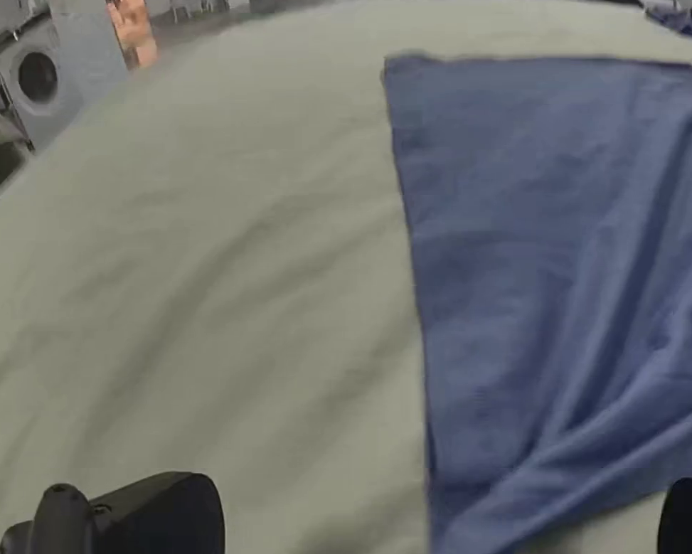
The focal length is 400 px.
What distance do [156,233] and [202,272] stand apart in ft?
0.237

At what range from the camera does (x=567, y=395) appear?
0.131 meters

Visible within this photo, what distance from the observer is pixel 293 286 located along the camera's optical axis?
20.7 centimetres

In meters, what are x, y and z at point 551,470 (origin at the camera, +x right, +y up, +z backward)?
(0.067, -0.067, -0.114)

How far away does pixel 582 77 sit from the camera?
332 millimetres

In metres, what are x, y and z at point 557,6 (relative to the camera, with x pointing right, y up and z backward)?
(0.420, 0.604, -0.669)

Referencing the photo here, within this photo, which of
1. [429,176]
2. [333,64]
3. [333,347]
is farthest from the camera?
[333,64]

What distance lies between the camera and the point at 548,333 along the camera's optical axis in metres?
0.154

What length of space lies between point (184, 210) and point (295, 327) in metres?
0.155

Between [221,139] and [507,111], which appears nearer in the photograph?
[507,111]

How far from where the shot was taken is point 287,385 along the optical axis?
167 millimetres

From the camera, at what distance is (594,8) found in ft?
2.220

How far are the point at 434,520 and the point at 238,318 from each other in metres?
0.129

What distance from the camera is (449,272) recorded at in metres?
0.190

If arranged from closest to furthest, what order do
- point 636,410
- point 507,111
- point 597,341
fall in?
point 636,410
point 597,341
point 507,111

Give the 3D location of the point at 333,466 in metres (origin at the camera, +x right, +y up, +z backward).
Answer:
(-0.007, -0.068, -0.138)

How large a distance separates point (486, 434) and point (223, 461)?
0.103m

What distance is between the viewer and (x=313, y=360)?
172 mm

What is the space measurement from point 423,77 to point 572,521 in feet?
1.298

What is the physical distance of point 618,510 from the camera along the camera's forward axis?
10.1cm

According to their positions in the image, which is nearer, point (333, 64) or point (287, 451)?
point (287, 451)

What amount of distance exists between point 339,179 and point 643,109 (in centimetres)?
27.0

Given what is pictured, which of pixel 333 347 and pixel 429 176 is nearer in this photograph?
pixel 333 347
